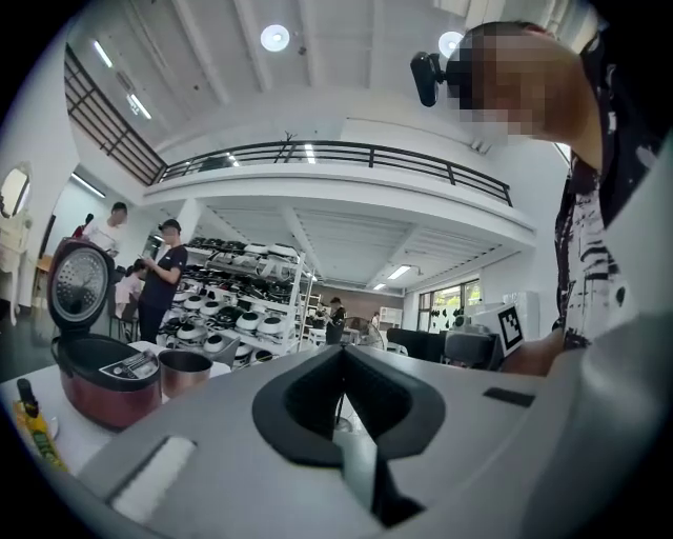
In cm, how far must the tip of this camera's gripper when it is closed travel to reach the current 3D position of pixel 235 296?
176.6

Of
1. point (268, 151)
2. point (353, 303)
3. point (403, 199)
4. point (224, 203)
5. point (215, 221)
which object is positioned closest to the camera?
point (403, 199)

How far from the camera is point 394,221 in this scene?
2.336 m

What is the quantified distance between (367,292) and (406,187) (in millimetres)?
5791

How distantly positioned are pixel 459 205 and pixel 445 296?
3778 millimetres

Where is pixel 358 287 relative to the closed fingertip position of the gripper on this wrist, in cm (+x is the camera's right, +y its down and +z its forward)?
(92.5, 87.7, 699.2)

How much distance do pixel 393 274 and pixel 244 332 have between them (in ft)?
10.986

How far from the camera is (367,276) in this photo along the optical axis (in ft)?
18.848

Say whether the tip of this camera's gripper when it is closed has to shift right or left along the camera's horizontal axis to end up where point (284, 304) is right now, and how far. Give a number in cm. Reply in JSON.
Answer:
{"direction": "left", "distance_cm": 55.2}

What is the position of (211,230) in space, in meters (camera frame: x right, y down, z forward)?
(-3.361, -1.002, 3.552)

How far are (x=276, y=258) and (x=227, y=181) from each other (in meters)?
1.513

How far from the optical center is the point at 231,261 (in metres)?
1.599

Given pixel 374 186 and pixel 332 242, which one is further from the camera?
pixel 332 242

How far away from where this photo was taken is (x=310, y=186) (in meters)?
1.747

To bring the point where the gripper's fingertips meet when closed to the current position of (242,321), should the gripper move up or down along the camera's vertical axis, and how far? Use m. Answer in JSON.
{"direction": "down", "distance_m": 0.536}

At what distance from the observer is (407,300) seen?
6733 mm

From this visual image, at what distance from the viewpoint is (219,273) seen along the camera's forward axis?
1789 mm

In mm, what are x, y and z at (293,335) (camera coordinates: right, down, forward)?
(-517, 808, 1766)

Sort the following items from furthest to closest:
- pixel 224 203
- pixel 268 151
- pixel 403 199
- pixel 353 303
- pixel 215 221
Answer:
pixel 353 303, pixel 215 221, pixel 268 151, pixel 224 203, pixel 403 199

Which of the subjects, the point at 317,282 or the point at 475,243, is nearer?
the point at 475,243

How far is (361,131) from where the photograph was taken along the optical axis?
252.1cm

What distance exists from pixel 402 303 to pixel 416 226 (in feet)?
18.456

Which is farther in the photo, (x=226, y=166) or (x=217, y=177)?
(x=226, y=166)

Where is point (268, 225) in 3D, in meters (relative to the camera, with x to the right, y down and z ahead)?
(-1.461, -0.885, 3.165)

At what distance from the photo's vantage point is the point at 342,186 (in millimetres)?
1727

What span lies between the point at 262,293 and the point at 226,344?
0.830 meters

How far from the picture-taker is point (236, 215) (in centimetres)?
286.5
